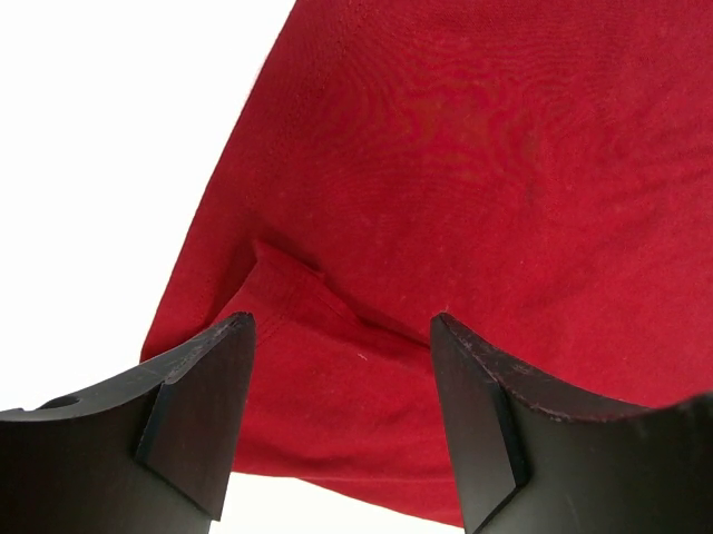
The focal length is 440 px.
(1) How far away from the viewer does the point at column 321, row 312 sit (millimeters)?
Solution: 206mm
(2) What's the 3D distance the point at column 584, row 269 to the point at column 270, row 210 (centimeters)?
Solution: 16.5cm
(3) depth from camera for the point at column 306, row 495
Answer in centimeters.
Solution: 27.4cm
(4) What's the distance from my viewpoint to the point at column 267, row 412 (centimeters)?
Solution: 23.5cm
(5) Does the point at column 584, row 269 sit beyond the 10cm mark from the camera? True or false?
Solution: true
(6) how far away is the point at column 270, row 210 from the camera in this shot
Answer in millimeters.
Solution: 193mm
